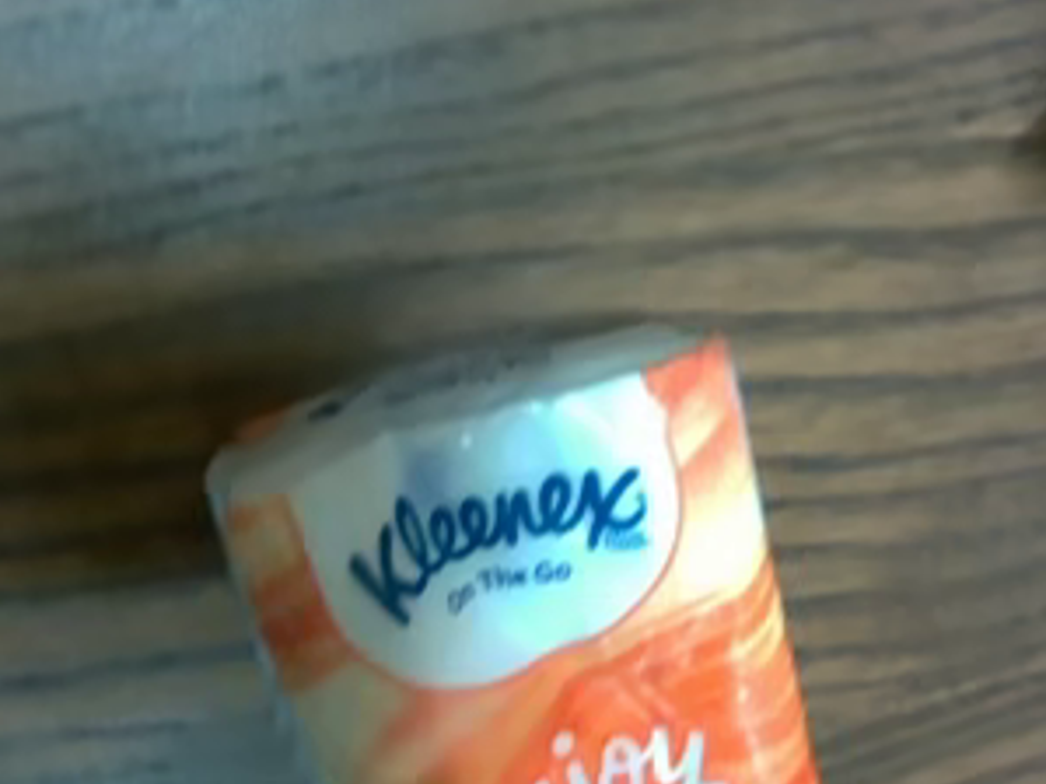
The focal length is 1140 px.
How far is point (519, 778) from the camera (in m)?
0.11
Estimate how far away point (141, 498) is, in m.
0.12
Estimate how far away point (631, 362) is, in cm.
10.6
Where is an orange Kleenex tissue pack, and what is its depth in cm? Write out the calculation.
Pixel: (491, 516)
Edge pixels: (307, 760), (790, 657)
Span in pixels = √((790 − 307)² + (760 − 657)²) = 494 px
True span ≈ 4.9 cm
Depth = focal length × true span / span in pixels = 1140 × 4.9 / 494 = 11.3 cm
